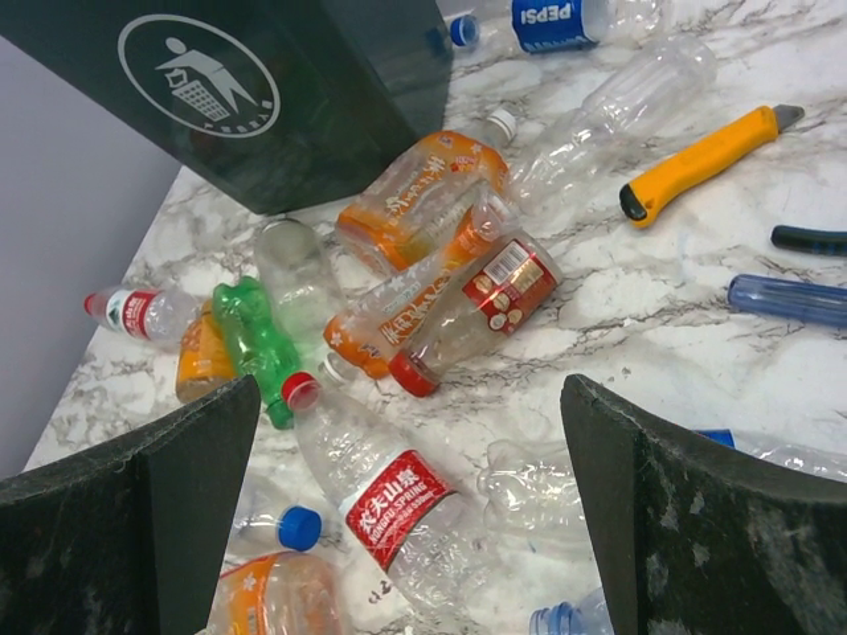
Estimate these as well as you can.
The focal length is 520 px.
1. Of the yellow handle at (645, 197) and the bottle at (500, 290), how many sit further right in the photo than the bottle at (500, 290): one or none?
one
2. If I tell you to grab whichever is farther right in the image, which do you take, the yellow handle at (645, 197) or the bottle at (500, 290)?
the yellow handle
